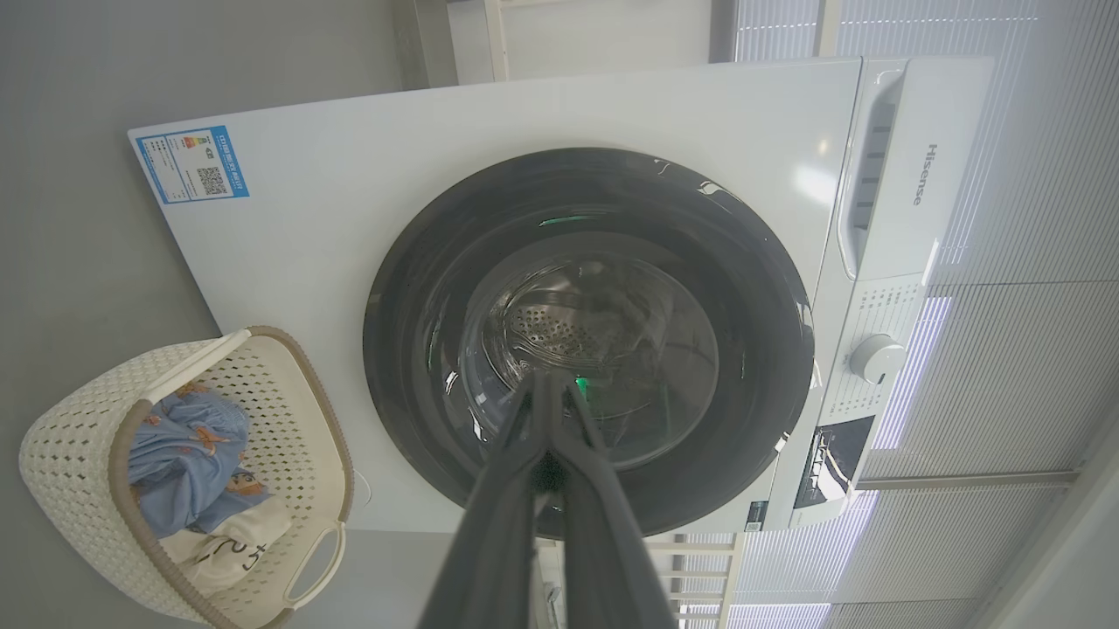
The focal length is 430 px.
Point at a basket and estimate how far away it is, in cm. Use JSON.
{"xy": [250, 365], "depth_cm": 49.0}
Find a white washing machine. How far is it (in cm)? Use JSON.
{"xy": [658, 230], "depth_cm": 40.7}
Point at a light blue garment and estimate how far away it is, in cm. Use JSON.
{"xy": [192, 435], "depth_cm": 41.8}
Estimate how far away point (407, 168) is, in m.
0.40
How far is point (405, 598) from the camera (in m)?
0.99
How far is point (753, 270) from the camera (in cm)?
40.3
